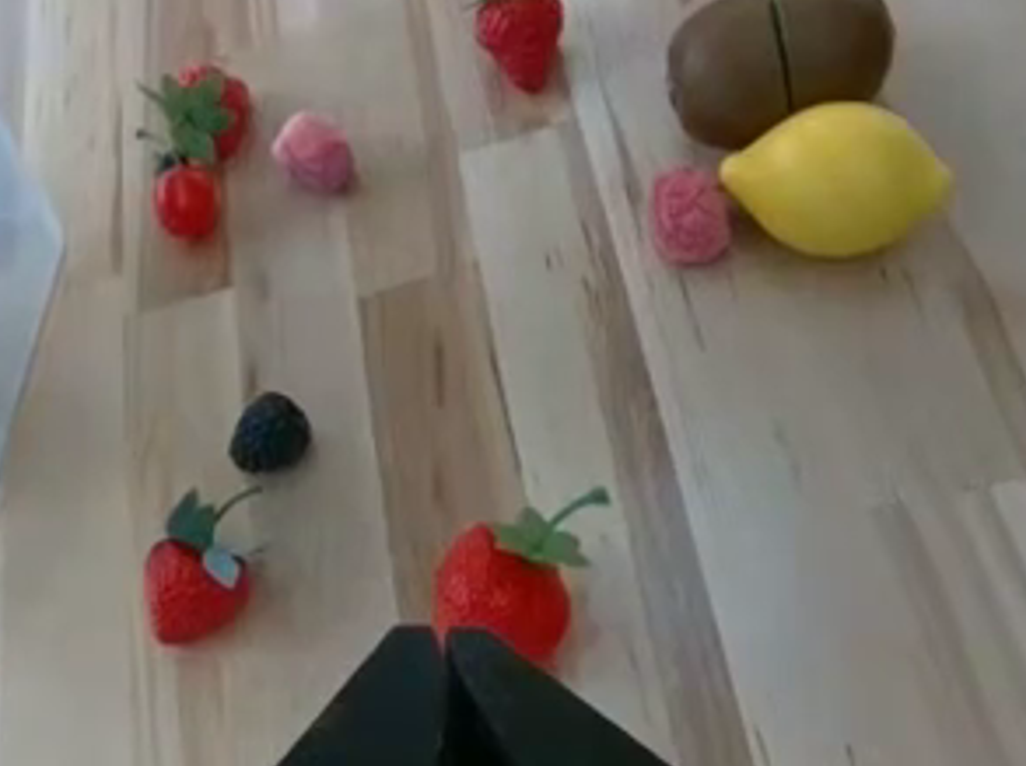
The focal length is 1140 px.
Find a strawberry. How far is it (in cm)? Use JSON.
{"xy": [194, 571], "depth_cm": 33.5}
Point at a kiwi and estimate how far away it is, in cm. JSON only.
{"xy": [779, 47], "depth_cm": 32.8}
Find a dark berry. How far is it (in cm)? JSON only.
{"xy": [271, 438], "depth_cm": 35.0}
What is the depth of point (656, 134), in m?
0.372
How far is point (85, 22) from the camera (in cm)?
48.4
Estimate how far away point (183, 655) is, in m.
0.343
